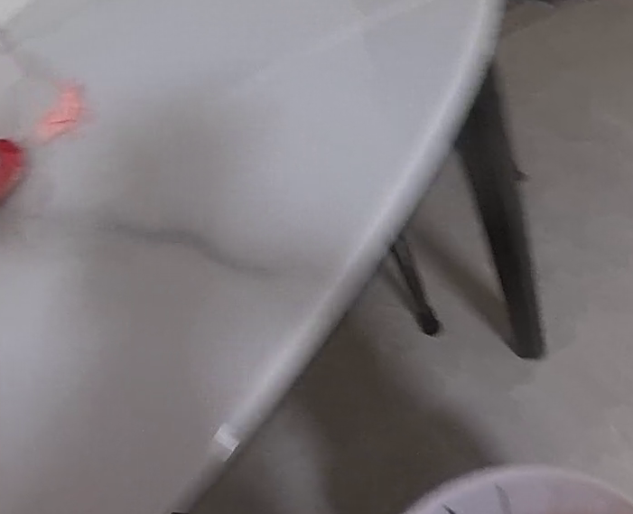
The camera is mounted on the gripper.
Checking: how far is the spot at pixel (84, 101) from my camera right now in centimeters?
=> around 46.2 centimeters
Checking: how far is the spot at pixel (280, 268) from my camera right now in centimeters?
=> around 25.8 centimeters
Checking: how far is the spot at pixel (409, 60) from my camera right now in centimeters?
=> around 32.2 centimeters
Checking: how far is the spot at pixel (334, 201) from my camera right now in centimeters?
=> around 27.0 centimeters
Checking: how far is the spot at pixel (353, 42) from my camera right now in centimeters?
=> around 35.4 centimeters
